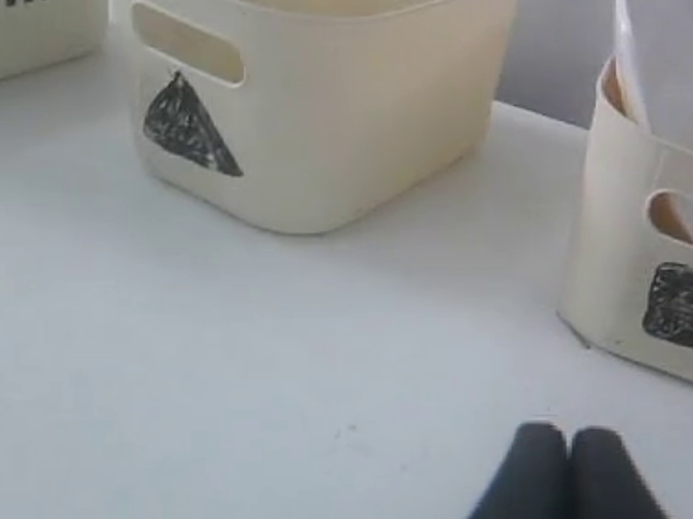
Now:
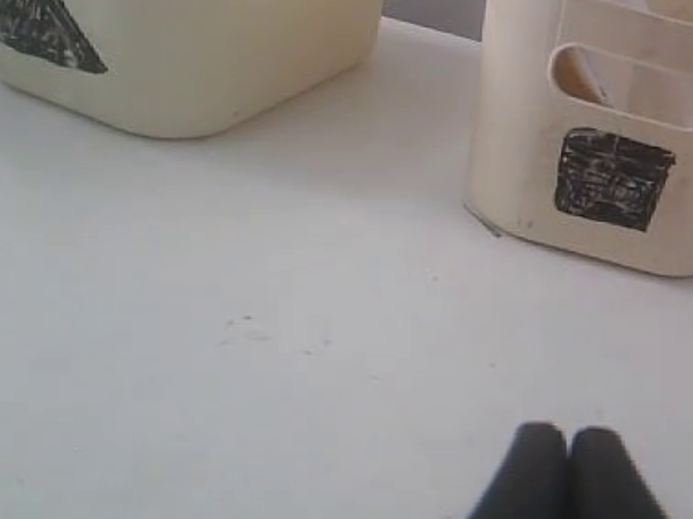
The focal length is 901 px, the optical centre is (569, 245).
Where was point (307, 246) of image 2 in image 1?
[409, 354]
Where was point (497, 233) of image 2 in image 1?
[588, 345]
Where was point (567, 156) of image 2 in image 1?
[657, 286]
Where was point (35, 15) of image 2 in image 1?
[183, 122]
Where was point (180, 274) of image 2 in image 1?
[295, 380]
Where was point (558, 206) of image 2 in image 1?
[646, 329]
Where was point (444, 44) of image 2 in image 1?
[548, 132]
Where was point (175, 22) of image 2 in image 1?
[306, 138]
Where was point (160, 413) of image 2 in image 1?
out of view
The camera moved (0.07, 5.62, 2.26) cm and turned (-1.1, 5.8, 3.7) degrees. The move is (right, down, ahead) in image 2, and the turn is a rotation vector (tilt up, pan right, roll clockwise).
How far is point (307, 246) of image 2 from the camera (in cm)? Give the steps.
Same point in image 1: (409, 354)
Lens distortion: small
With the camera's turn undone = (409, 354) rotated by (1.1, -5.8, -3.7) degrees = (320, 352)
Disparity in y = 352 - 246 = 106 px
Pixels from centre = 352 - 245 = 107 px
Depth = (focal length * move down - pixels from centre * move ahead) / disparity = (901 * 5.62 - 107 * 2.26) / 106 = (5063.62 - 241.82) / 106 = 4821.8 / 106 = 45.5 cm
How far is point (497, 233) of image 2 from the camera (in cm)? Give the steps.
Same point in image 1: (588, 345)
Lens distortion: small
With the camera's turn undone = (588, 345) rotated by (1.1, -5.8, -3.7) degrees = (503, 329)
Disparity in y = 329 - 233 = 96 px
Pixels from centre = 329 - 245 = 84 px
Depth = (focal length * move down - pixels from centre * move ahead) / disparity = (901 * 5.62 - 84 * 2.26) / 96 = (5063.62 - 189.84) / 96 = 4873.78 / 96 = 50.8 cm
